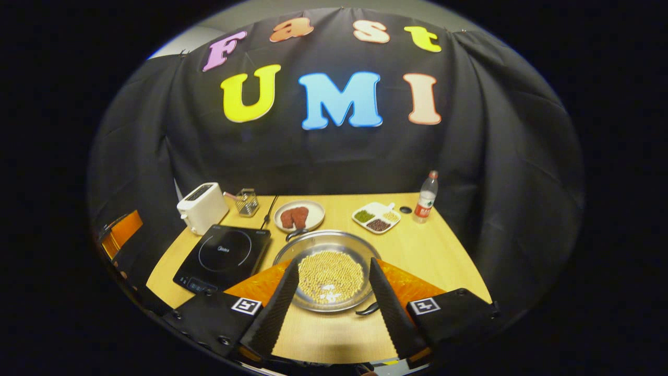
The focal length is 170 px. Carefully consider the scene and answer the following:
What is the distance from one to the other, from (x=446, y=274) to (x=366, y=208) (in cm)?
42.8

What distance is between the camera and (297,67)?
20.26 inches

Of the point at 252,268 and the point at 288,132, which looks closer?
the point at 252,268

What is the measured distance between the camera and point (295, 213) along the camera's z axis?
65.4cm

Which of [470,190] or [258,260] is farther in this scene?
[470,190]

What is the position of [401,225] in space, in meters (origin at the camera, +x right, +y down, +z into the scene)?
(0.244, 0.140, 0.579)

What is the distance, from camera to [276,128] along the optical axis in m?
0.667

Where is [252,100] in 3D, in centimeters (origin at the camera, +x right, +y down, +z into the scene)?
(-37.4, -46.7, 58.0)

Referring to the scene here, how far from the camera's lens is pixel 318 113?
0.634 m

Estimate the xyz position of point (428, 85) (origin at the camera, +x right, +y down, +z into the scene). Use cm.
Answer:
(43.3, -56.5, 53.8)

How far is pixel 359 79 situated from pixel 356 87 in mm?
52

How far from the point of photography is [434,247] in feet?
1.480

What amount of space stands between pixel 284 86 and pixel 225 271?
796 millimetres

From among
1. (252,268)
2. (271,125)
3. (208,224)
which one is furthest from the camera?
(271,125)

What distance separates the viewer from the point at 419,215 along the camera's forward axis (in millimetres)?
556

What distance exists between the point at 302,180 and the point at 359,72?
2.084ft

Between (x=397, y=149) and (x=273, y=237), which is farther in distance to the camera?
(x=397, y=149)

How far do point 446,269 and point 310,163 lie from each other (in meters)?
0.716

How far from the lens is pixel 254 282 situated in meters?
0.094

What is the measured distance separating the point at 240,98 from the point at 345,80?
0.480 meters

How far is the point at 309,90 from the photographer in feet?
1.901

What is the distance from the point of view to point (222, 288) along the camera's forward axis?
279 millimetres

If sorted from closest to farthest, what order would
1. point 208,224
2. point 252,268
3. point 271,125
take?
point 252,268
point 208,224
point 271,125
